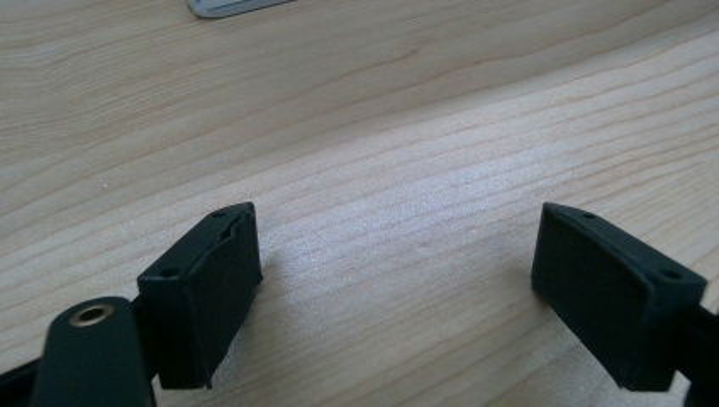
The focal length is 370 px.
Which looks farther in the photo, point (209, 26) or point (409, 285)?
point (209, 26)

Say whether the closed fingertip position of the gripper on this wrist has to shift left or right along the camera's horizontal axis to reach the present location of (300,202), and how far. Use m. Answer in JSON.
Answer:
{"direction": "left", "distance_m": 0.028}

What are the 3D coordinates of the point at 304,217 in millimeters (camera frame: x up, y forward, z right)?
(-4, 113, -17)

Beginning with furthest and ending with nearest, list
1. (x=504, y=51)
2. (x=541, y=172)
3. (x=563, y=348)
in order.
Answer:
1. (x=504, y=51)
2. (x=541, y=172)
3. (x=563, y=348)

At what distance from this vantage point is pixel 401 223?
4.39 inches

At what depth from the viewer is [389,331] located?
9.6cm

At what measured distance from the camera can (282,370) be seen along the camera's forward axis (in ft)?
0.302

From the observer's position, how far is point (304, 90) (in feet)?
0.452

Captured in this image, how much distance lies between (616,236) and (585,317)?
0.017 m

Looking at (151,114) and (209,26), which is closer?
(151,114)

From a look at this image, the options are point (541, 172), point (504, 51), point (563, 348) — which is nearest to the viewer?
point (563, 348)

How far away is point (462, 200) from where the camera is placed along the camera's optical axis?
4.52 inches

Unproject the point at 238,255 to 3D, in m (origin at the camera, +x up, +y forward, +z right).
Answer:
(-0.011, 0.076, -0.025)

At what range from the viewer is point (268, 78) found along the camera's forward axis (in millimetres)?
141

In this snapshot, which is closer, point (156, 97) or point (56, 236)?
point (56, 236)

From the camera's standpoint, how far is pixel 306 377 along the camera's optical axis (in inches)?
3.60

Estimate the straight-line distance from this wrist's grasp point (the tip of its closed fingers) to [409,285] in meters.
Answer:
0.019

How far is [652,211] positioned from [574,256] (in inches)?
2.39

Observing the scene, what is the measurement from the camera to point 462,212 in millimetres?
113

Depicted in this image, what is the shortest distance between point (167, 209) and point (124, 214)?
1.3 centimetres

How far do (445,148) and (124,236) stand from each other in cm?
10.5

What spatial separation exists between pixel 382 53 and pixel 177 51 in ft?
0.273

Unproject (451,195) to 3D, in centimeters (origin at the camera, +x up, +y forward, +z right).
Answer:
(0.3, 11.6, 2.9)

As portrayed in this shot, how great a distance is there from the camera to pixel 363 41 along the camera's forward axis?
151 mm

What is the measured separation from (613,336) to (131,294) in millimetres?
114

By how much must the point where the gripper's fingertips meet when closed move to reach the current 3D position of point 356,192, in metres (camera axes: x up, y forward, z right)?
(0.011, 0.003, -0.010)

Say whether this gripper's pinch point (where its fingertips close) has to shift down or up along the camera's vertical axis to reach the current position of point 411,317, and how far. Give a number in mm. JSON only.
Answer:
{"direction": "down", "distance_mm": 23}
